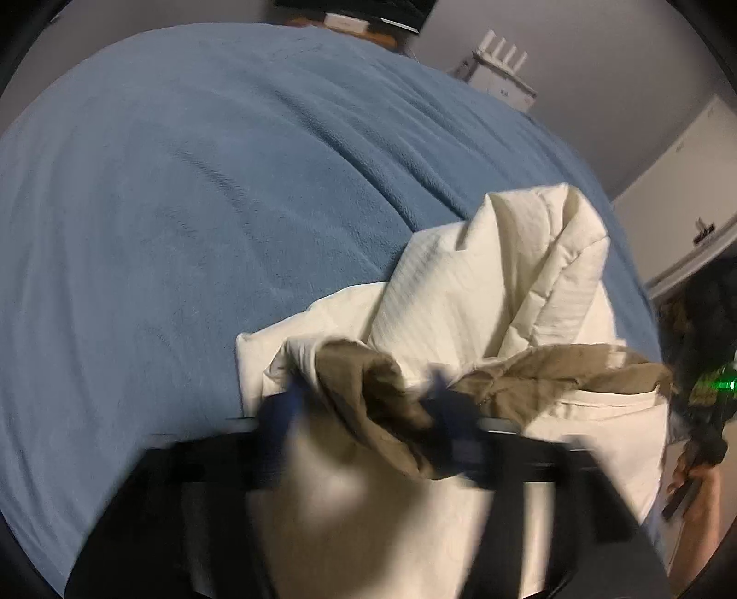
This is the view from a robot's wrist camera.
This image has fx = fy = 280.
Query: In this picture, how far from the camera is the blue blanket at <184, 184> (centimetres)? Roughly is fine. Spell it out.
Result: nineteen centimetres
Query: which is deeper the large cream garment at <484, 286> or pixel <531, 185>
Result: pixel <531, 185>
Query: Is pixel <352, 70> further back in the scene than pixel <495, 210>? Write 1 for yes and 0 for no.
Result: 1
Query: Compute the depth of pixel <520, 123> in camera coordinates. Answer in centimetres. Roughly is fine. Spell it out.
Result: fifty-two centimetres
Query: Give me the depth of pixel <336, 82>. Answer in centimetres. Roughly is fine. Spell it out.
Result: thirty-two centimetres
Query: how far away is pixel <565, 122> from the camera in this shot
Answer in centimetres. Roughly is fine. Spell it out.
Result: one hundred thirteen centimetres
